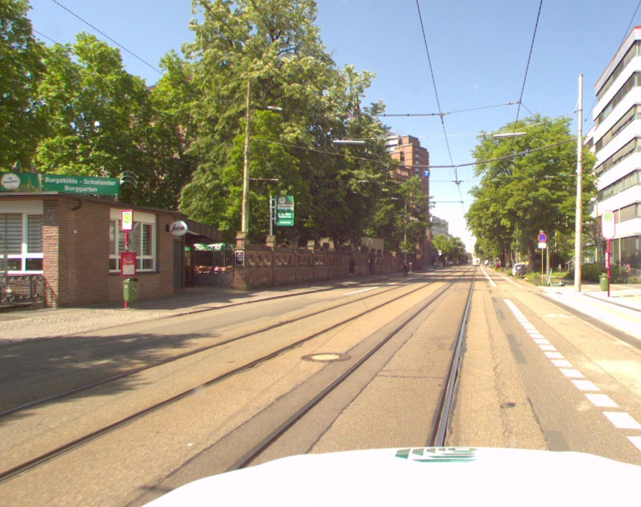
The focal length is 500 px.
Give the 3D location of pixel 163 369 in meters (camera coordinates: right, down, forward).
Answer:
(-2.06, 1.59, 7.65)

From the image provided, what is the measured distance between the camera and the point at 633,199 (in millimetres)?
42575

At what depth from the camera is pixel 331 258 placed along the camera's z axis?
1602 inches

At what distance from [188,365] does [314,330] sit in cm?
367

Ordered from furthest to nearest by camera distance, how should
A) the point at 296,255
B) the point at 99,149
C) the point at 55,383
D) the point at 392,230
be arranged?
1. the point at 392,230
2. the point at 99,149
3. the point at 296,255
4. the point at 55,383

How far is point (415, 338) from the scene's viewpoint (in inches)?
375

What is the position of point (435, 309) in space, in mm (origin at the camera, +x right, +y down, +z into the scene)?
(3563, 1686, 14934)

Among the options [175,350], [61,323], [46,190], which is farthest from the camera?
[46,190]

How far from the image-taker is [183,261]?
23920 millimetres

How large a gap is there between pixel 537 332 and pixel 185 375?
6866 millimetres

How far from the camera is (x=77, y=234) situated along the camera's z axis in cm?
1792

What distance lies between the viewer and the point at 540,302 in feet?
57.1

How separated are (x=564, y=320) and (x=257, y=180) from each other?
24349 mm

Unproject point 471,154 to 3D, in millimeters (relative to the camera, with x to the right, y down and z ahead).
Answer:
(12464, -8005, 39427)

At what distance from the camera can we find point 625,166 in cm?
4524

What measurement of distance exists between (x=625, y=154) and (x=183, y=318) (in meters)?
48.0

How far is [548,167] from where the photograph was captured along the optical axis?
3218 cm

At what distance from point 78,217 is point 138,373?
11853 millimetres

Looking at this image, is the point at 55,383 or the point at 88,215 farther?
the point at 88,215

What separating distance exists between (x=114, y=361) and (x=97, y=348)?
1.57m

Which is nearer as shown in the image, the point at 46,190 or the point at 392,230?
the point at 46,190

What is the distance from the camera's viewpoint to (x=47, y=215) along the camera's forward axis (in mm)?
17231

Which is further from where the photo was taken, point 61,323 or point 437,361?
point 61,323
